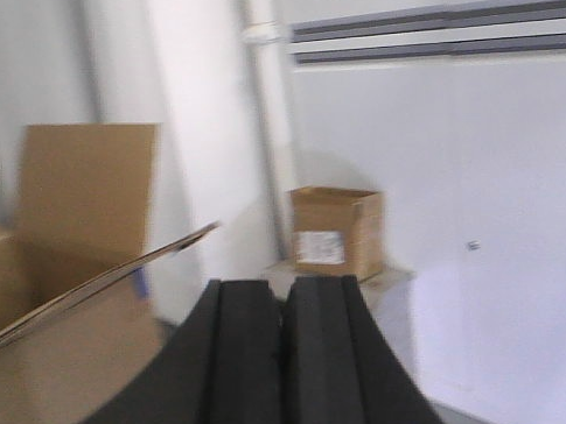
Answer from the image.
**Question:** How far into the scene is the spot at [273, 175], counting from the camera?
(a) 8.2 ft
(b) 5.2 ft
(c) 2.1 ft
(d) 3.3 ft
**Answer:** (b) 5.2 ft

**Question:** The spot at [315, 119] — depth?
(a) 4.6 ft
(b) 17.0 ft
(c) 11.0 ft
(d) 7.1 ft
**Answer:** (a) 4.6 ft

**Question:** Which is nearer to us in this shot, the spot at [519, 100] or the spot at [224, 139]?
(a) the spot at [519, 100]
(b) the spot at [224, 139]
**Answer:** (a) the spot at [519, 100]

